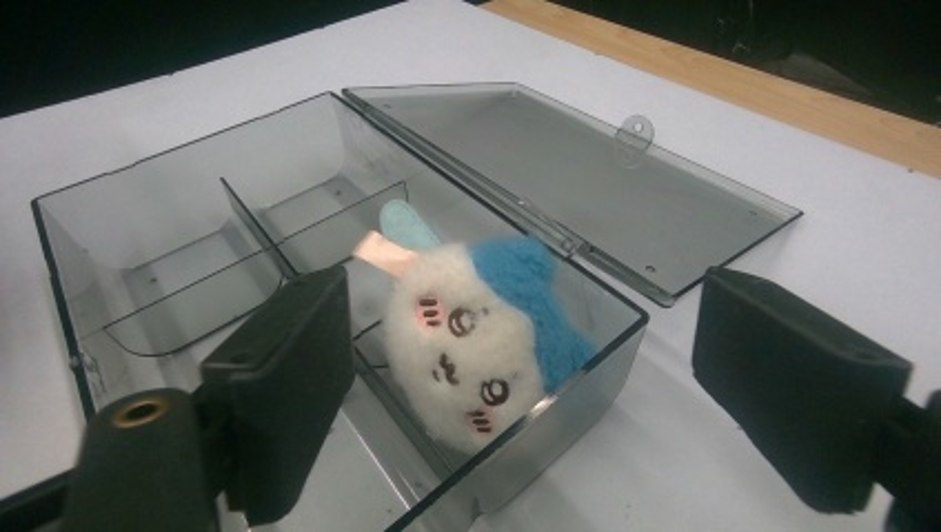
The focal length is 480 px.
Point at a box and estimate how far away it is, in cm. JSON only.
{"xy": [180, 236], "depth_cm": 21.7}
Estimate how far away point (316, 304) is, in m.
0.076
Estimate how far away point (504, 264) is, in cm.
13.6
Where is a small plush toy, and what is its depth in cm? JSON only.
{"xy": [484, 346], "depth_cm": 12.6}
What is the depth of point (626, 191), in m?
0.231
